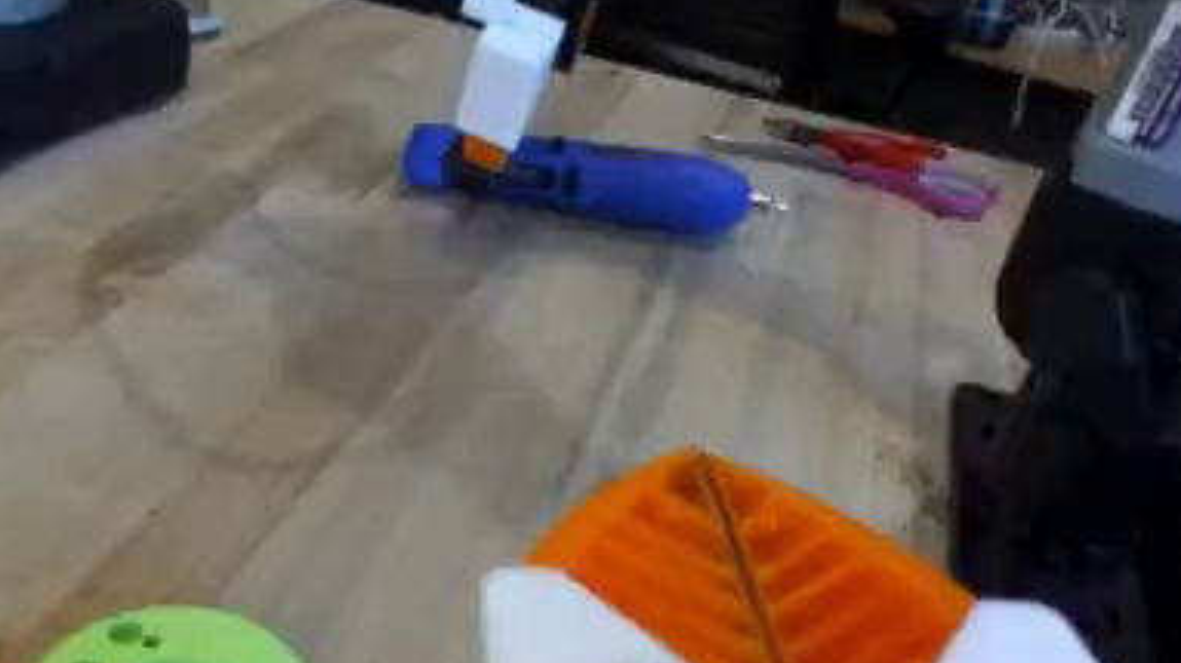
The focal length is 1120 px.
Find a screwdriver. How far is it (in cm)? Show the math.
Position in the image: (655, 189)
Opposite edges: (409, 140), (751, 209)
Apparent size = sqrt((751 - 409)^2 + (209 - 140)^2) = 349 px
Real size: about 20.3 cm
Depth = focal length * real size / apparent size = 1120 * 20.3 / 349 = 65.1 cm
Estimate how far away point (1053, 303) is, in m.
0.405
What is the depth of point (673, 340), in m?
0.570
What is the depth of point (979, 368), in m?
0.588
